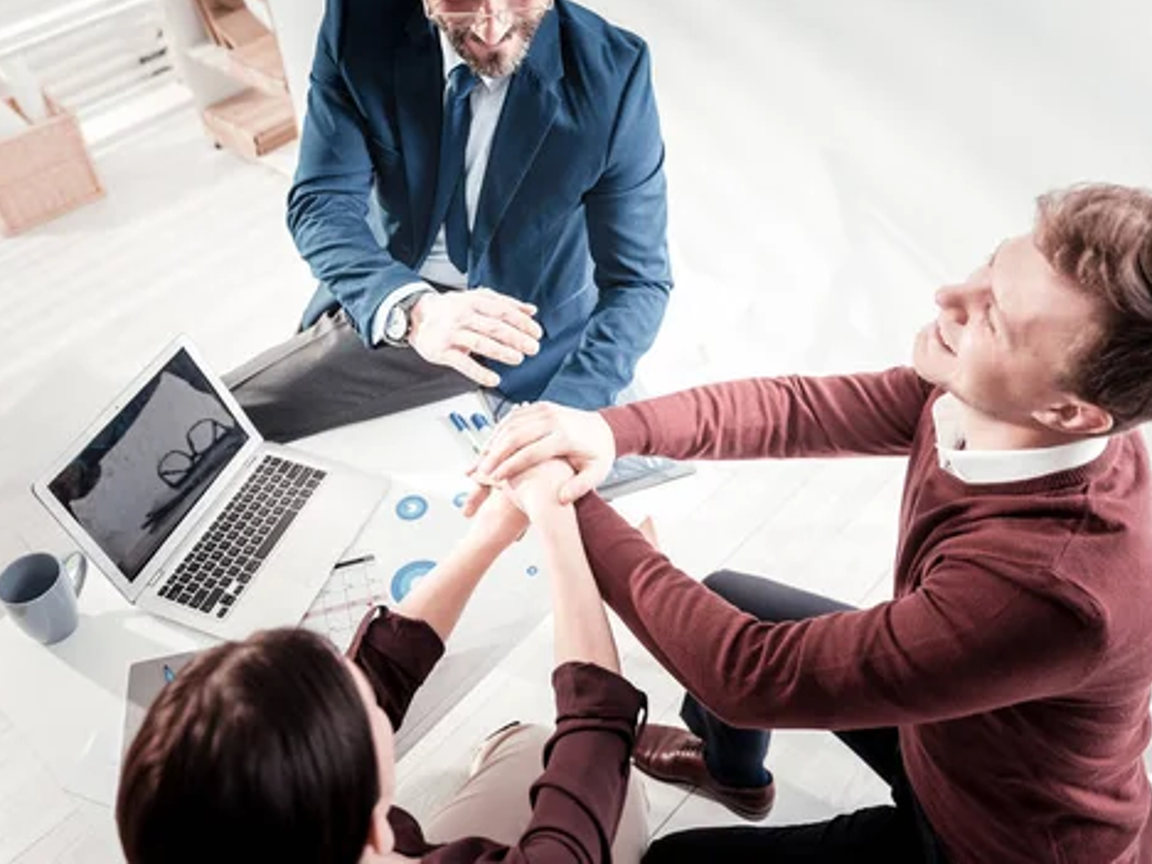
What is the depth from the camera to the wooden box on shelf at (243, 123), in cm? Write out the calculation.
Edge pixels: (203, 123), (296, 123)
True size across the view ≈ 36.9 cm
Size in the image = 296 − 203 = 93 px
Focal length ≈ 960 px
Depth = focal length × true size ÷ size in the image = 960 × 36.9 ÷ 93 = 380.9 cm
